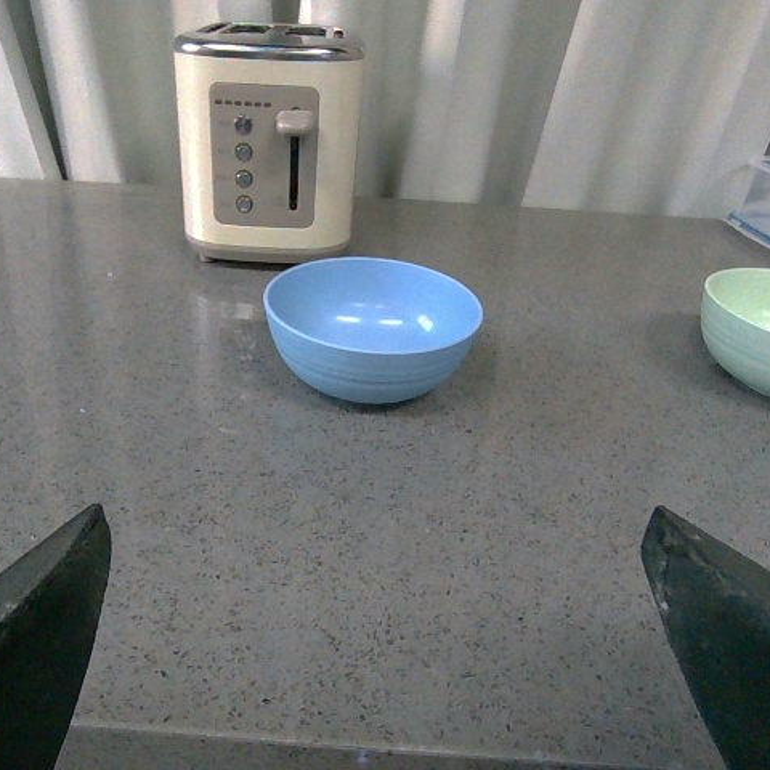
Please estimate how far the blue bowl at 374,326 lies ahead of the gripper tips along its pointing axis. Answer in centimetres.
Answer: 35.3 cm
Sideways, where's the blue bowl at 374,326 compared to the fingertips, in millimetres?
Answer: 39 mm to the right
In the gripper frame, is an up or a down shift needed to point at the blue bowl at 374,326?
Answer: down
